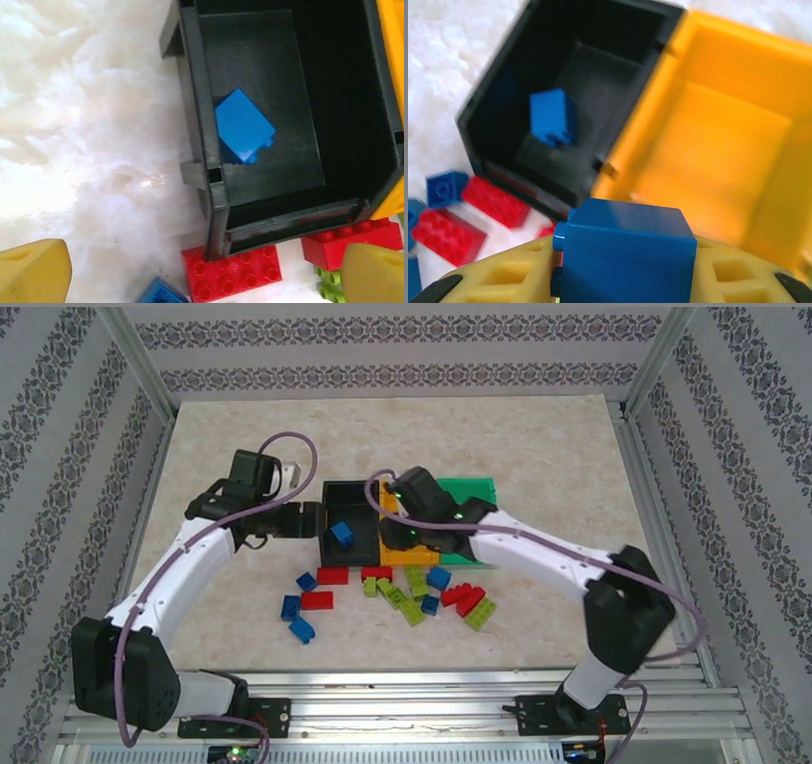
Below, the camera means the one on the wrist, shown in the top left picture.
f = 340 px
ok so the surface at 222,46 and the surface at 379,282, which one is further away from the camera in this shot the surface at 222,46
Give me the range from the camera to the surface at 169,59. around 24.8 cm
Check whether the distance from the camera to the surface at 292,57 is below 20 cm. no
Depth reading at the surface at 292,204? around 23.6 cm
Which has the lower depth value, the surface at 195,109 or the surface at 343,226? the surface at 195,109
